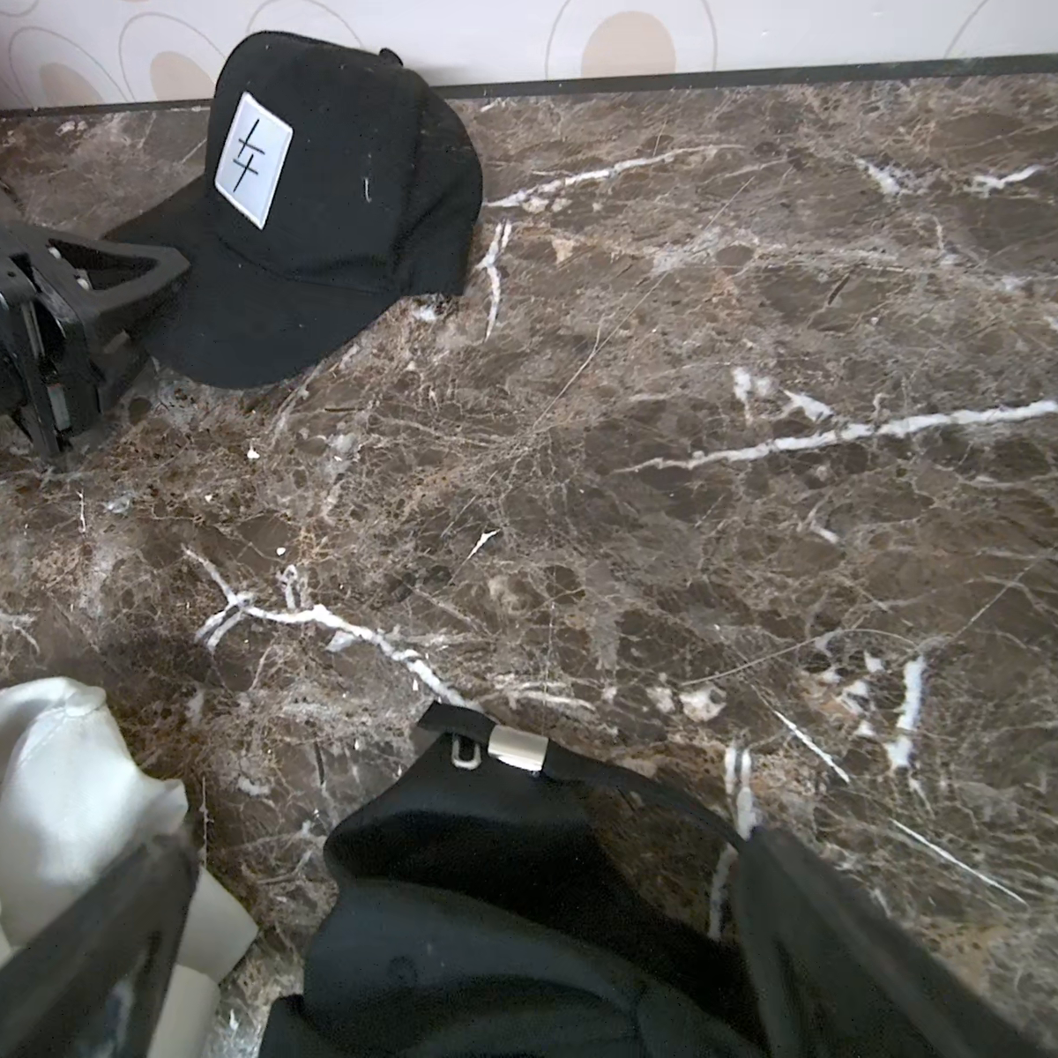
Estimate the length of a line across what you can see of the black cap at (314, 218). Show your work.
Physical size ≈ 18.8 cm
Endpoints: (205, 382), (413, 72)
Apparent size = √((413 - 205)² + (382 - 72)²) = 373 px
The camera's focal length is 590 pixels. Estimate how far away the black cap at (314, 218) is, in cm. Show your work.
Distance = focal length · physical size / apparent size = 590 · 18.8 / 373 = 29.7 cm
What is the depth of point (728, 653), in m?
0.23
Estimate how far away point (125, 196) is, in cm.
41.1
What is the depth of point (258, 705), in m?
0.27
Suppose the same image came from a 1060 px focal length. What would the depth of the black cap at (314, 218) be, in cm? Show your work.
Distance = focal length · physical size / apparent size = 1060 · 18.8 / 373 = 53.4 cm
